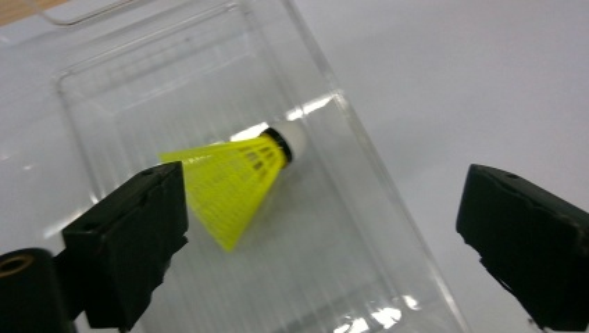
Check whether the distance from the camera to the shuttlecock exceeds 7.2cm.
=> Yes.
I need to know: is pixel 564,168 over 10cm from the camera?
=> Yes.
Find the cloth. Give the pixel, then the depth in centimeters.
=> Cloth not found.
